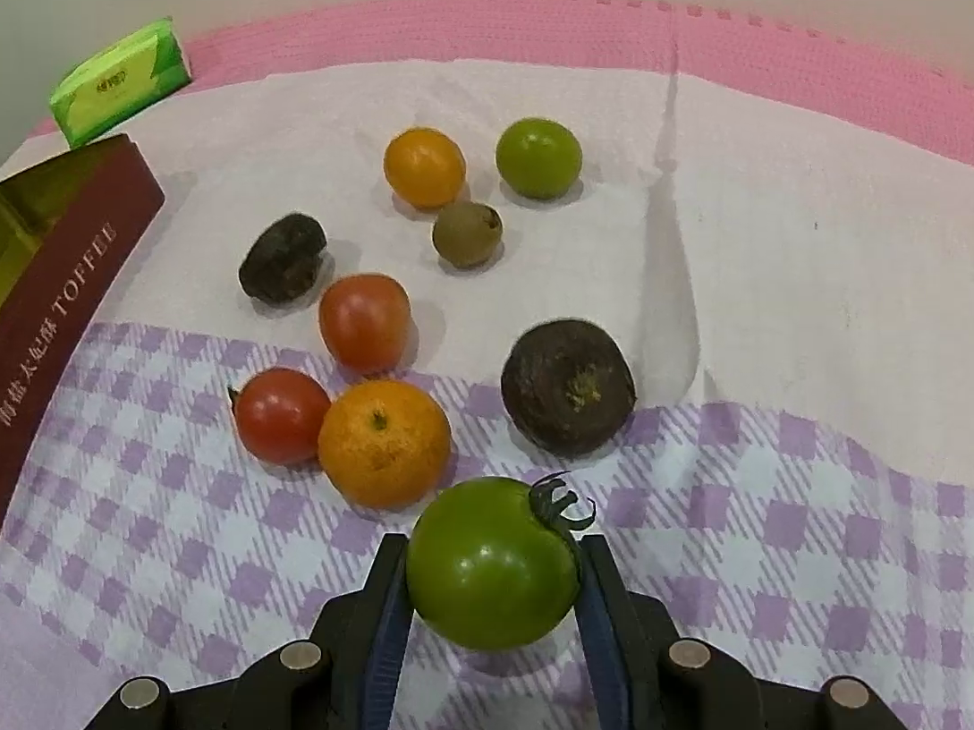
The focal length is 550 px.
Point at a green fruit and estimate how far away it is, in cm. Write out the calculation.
Pixel: (469, 230)
Edge pixels: (436, 218), (495, 248)
Size in the image = √((495 − 436)² + (248 − 218)²) = 66 px
Physical size ≈ 2.5 cm
Distance = focal length × physical size / size in the image = 550 × 2.5 / 66 = 20.8 cm
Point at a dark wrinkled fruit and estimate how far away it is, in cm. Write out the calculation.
Pixel: (568, 387)
Edge pixels: (535, 327), (598, 447)
Size in the image = √((598 − 535)² + (447 − 327)²) = 136 px
Physical size ≈ 3.9 cm
Distance = focal length × physical size / size in the image = 550 × 3.9 / 136 = 15.8 cm
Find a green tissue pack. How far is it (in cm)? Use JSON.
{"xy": [140, 69], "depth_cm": 34.2}
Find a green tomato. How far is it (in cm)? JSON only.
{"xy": [538, 157], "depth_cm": 21.0}
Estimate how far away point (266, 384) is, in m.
0.16
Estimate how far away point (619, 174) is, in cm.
23.6
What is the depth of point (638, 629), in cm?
8.4
